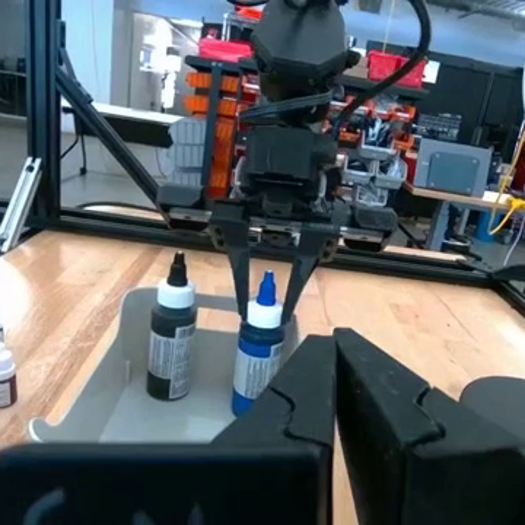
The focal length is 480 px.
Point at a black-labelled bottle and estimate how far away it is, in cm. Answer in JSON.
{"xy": [175, 311], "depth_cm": 35.1}
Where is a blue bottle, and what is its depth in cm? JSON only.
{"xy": [260, 330], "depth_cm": 34.3}
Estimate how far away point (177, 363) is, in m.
0.37
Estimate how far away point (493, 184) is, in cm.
241.1
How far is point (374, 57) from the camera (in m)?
2.12
